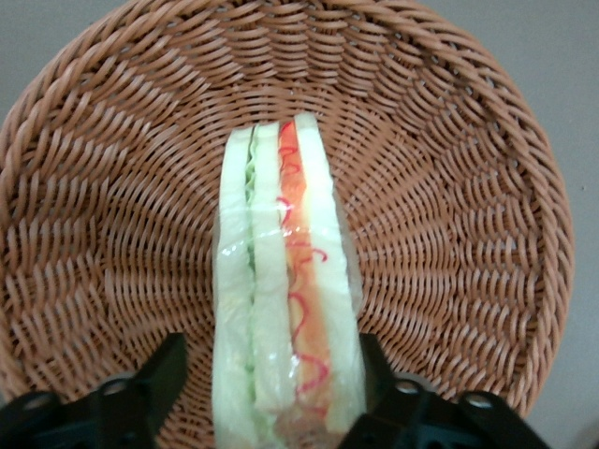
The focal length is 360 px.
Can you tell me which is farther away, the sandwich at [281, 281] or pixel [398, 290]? Pixel [398, 290].
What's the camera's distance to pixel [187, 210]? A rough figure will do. About 21 centimetres.
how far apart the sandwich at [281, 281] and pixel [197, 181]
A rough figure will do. About 11 centimetres.
